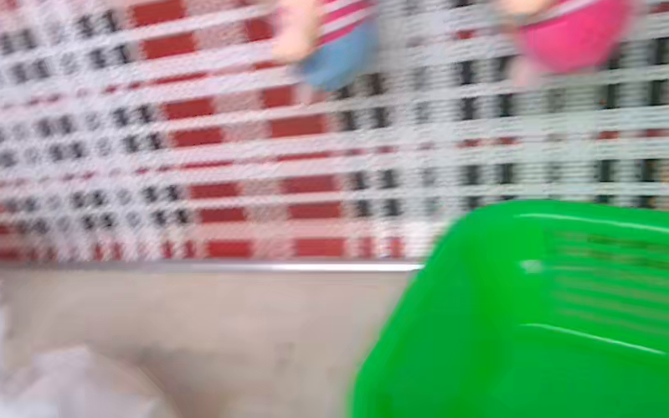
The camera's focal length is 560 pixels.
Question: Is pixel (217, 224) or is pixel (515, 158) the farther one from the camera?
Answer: pixel (217, 224)

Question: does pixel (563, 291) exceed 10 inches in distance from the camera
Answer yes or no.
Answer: yes

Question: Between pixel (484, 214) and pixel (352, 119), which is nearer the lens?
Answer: pixel (484, 214)

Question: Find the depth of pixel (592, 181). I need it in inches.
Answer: 22.3

